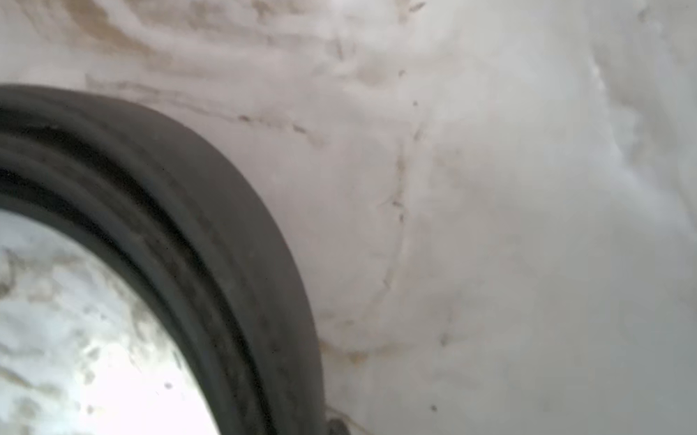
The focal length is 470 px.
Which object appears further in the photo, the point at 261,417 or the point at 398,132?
the point at 398,132

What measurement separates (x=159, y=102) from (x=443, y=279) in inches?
2.79

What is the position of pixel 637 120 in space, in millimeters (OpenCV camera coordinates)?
(54, -18, 97)

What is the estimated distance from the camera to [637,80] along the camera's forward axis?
96 millimetres

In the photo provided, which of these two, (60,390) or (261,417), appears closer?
(261,417)

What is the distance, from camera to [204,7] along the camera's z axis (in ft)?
0.318

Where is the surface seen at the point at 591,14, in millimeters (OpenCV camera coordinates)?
(46, -37, 95)

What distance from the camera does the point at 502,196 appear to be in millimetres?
99

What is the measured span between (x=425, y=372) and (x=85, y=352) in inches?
3.01

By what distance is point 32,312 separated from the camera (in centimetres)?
10.4

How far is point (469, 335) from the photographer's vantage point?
101mm

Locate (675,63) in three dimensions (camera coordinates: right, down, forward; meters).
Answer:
(0.061, -0.028, 0.096)

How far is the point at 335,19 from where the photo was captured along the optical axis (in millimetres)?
97

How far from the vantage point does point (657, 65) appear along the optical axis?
96mm

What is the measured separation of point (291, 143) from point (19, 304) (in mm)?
74

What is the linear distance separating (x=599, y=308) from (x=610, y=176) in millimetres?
24

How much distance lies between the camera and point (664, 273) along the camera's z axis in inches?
3.91

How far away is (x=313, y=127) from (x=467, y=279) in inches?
1.69

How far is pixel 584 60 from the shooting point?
3.79 inches
